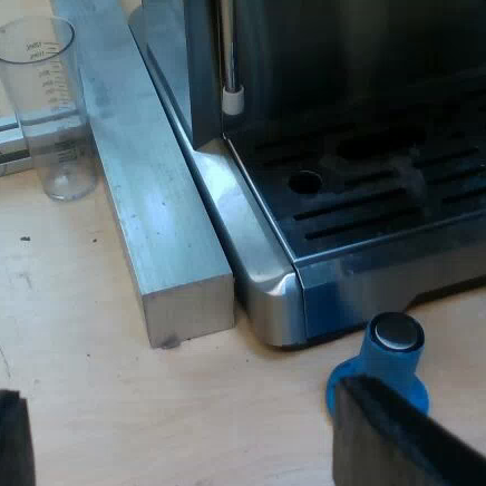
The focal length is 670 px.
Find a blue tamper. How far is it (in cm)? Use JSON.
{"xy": [384, 357], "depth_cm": 30.3}
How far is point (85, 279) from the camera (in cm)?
43.7
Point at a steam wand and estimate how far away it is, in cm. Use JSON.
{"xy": [229, 65], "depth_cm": 38.3}
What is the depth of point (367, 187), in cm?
38.4
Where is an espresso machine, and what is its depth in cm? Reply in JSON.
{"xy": [324, 254], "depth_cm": 35.7}
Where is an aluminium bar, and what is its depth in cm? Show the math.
Location: (153, 210)
Edge pixels: (104, 174), (181, 152)
Apparent span = sqrt((181 - 104)^2 + (174 - 152)^2) = 80 px
Actual span: about 5.0 cm
Distance = focal length * actual span / apparent span = 670 * 5.0 / 80 = 41.9 cm
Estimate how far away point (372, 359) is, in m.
0.309
